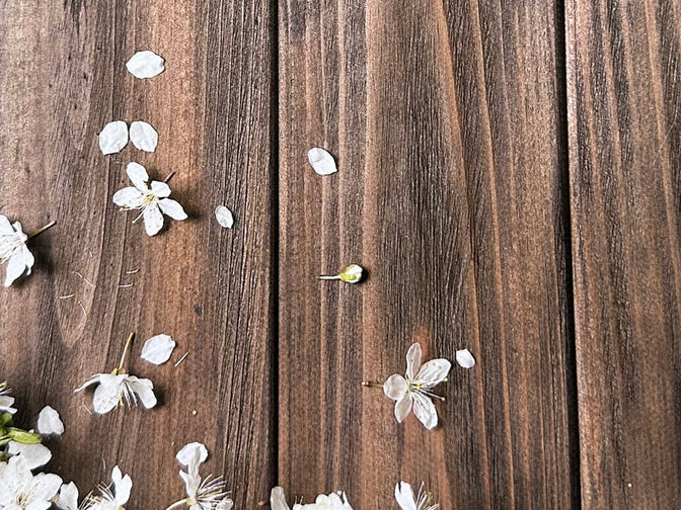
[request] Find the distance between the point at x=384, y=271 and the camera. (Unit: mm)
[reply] about 400 mm
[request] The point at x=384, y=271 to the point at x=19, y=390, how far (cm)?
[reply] about 12 cm
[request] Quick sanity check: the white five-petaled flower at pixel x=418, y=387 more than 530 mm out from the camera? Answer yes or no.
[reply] no
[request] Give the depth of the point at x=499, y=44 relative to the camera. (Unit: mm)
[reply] about 404 mm
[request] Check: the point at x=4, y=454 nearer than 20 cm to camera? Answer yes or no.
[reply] no
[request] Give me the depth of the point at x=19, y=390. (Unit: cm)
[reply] about 40 cm
